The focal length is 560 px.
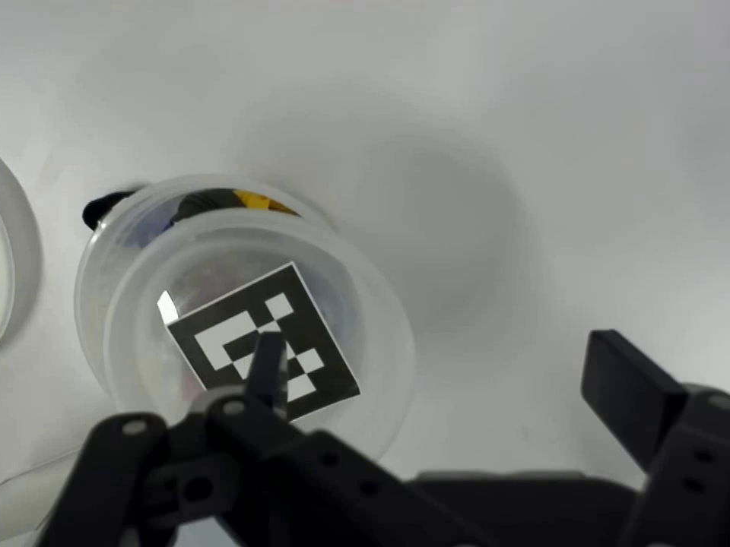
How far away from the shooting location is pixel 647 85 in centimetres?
25.0

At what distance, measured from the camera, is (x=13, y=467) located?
338 millimetres

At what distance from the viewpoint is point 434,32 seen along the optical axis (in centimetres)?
24.9

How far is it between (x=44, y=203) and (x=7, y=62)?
0.070m

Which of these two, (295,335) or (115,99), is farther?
(115,99)

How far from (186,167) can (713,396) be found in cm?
23.6

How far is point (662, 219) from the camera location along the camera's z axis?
0.874 ft

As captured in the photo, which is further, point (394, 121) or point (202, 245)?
point (394, 121)

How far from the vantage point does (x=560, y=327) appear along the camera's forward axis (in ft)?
0.936

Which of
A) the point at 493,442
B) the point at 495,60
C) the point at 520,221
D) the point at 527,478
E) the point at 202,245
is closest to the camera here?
the point at 527,478

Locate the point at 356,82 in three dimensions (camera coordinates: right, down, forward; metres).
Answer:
(-0.004, -0.088, 0.257)

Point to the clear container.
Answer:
[93, 289]

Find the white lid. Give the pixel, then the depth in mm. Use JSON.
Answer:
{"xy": [237, 304], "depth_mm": 213}

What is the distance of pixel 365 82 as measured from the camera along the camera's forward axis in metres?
0.257

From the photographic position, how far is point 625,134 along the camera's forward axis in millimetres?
256

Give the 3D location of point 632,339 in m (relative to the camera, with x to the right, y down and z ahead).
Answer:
(0.132, 0.033, 0.284)

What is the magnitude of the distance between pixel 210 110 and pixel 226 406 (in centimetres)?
19.1

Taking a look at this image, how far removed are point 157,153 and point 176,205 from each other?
0.075 metres

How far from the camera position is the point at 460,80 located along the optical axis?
25.4 cm
